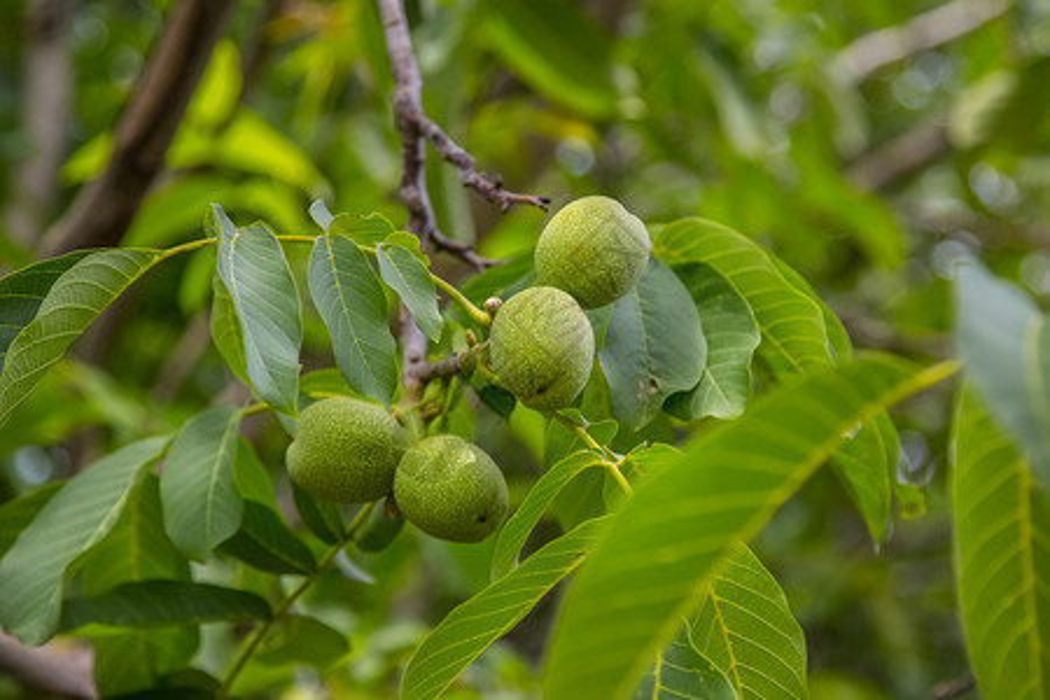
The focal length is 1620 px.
**Question:** need width of the green leaf at (x=789, y=339)
1. 33 millimetres
2. 49 millimetres
3. 75 millimetres
4. 112 millimetres
**Answer:** 2

**Question:** narrower than 20 millimetres, the green walnut at (x=542, y=348)?
1. Yes
2. No
**Answer:** 2

**Question:** Estimate the actual length of the thin twig at (x=472, y=171).
1. 134 millimetres
2. 32 millimetres
3. 65 millimetres
**Answer:** 3

**Question:** what depth is the green leaf at (x=789, y=339) at
1. 621 millimetres
2. 288 millimetres
**Answer:** 1

**Question:** Which would the camera see as farther away: the thin twig at (x=472, y=171) or the green walnut at (x=542, y=348)?
1. the green walnut
2. the thin twig
**Answer:** 2

